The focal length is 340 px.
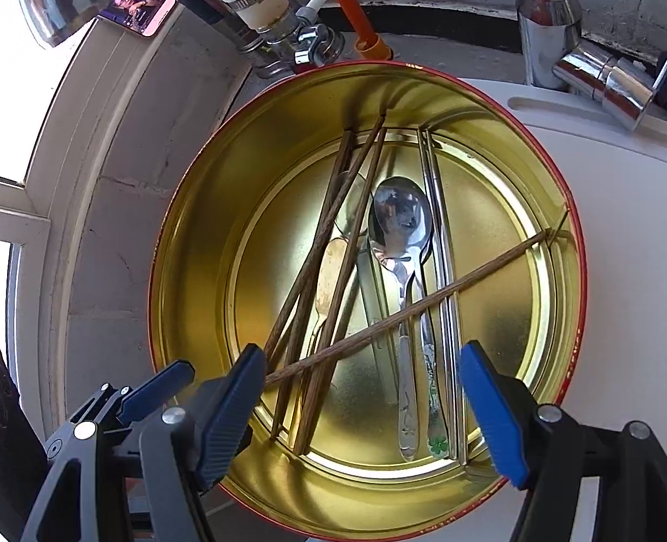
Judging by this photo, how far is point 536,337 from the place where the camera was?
0.544 feet

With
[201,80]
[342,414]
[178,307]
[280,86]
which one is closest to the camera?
[280,86]

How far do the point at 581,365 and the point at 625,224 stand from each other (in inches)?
3.61

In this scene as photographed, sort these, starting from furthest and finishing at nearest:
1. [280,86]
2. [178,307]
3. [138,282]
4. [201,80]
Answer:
[138,282], [201,80], [178,307], [280,86]

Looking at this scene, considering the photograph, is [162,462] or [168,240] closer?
[162,462]

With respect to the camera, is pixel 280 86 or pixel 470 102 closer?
pixel 470 102

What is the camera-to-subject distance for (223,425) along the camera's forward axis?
8.3 centimetres

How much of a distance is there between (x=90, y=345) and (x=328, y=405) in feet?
1.364

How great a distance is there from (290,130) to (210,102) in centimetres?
26.3

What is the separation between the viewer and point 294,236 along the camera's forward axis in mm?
267

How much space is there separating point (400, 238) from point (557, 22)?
0.576 feet

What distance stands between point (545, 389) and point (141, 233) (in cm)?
49.4

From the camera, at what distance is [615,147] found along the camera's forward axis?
0.497 ft

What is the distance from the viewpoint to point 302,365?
0.764 feet

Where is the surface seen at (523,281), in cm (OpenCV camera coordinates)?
(11.2, 0.7, 17.5)

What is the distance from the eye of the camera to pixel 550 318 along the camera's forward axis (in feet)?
0.534

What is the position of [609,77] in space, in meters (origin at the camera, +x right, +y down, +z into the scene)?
(0.165, -0.118, 0.125)

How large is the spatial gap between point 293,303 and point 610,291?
8.56 inches

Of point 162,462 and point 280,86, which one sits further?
point 280,86

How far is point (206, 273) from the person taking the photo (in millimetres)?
282

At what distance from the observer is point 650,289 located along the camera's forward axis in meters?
0.133

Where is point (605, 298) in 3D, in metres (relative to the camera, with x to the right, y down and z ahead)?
(0.160, 0.018, 0.150)

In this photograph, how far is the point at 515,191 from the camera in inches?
7.24
